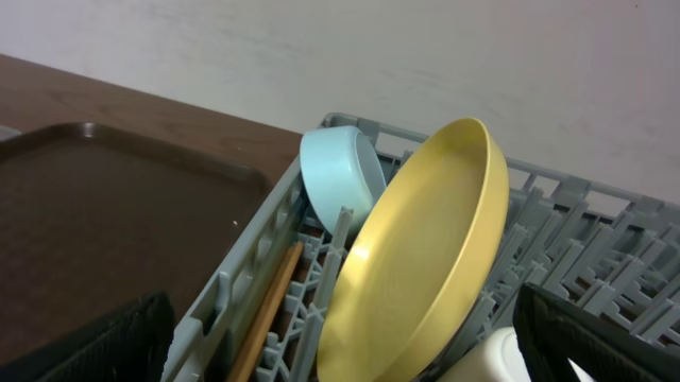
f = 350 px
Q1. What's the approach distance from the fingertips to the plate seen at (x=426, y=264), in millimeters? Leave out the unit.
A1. 124

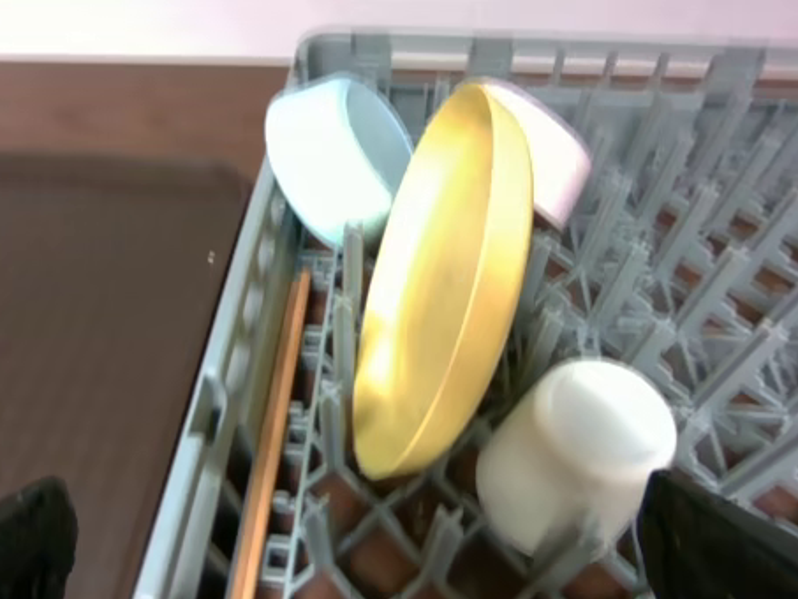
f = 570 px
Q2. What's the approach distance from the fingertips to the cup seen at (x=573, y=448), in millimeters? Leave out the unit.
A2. 113

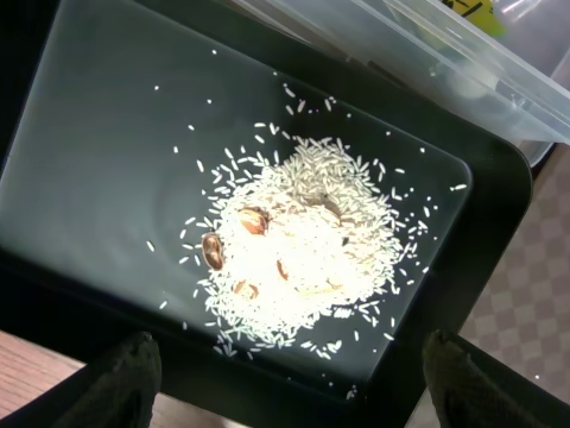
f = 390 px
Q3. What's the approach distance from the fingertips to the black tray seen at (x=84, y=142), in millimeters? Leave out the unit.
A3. 139

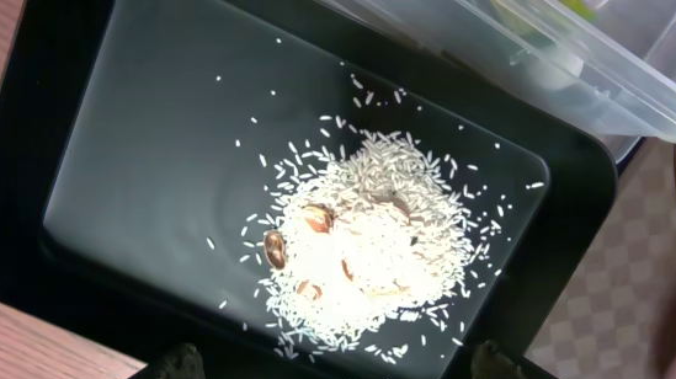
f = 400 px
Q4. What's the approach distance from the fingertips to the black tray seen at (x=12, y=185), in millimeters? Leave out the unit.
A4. 115

